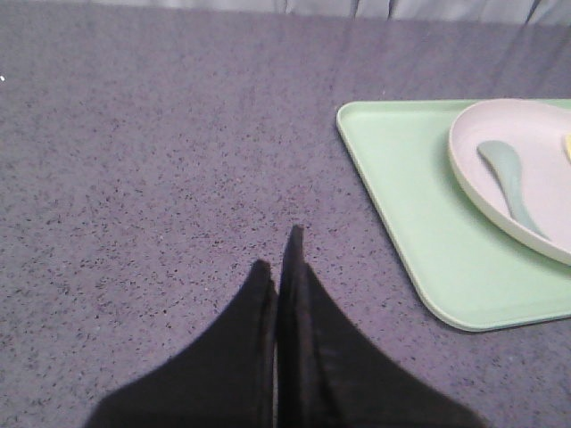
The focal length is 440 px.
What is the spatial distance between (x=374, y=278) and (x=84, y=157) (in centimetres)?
26.2

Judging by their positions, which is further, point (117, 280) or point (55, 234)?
point (55, 234)

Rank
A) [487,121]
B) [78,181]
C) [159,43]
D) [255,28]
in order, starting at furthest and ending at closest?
[255,28], [159,43], [487,121], [78,181]

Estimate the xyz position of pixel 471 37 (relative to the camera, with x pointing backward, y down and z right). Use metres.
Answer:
(-0.691, -0.245, 0.290)

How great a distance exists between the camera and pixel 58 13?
0.56 m

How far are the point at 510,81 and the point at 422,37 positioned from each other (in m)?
0.15

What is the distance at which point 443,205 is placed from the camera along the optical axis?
15.42 inches

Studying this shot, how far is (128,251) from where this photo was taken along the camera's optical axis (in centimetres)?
31.5

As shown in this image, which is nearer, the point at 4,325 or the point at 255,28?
the point at 4,325

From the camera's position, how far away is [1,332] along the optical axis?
261mm

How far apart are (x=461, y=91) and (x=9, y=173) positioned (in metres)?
0.50

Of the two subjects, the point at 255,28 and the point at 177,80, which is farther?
the point at 255,28

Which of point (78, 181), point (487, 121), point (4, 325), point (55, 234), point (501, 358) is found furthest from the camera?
point (487, 121)

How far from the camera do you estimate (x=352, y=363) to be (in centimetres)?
6.9

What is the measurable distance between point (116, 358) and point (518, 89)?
574mm

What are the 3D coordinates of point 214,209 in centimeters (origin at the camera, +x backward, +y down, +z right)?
(-35.5, 1.3, -5.8)

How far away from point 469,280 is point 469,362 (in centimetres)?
6.7

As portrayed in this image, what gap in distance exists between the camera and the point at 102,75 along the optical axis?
47.1cm

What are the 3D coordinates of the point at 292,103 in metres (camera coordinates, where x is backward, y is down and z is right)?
(-0.485, -0.100, 0.007)

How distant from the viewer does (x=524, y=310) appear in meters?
0.32

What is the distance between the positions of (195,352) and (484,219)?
366mm

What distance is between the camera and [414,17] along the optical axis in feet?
2.32

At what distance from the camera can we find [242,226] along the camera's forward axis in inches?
13.62
